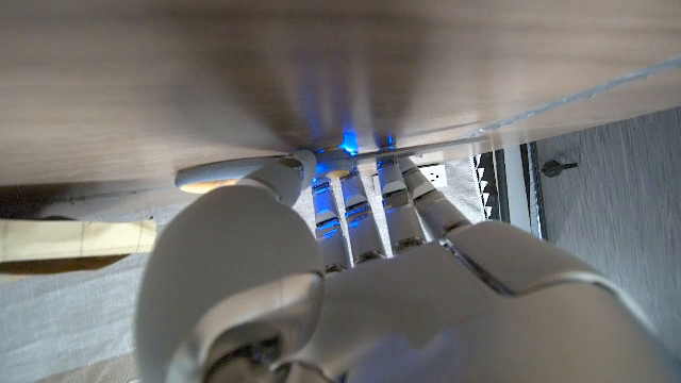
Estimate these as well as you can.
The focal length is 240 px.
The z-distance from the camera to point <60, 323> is 415 millimetres.
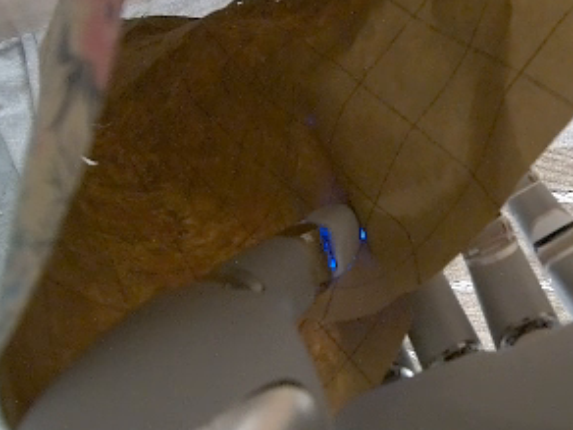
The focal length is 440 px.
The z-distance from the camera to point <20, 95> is 890 millimetres.
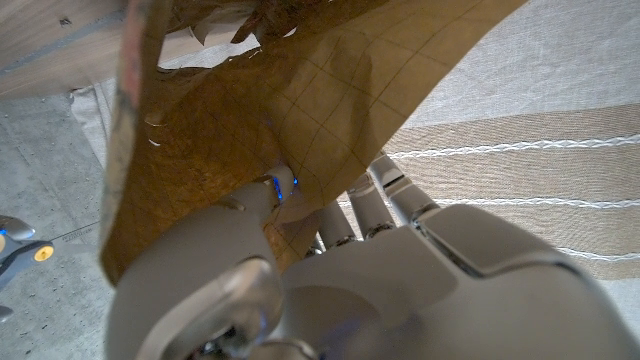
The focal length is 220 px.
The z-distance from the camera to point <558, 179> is 415 millimetres.
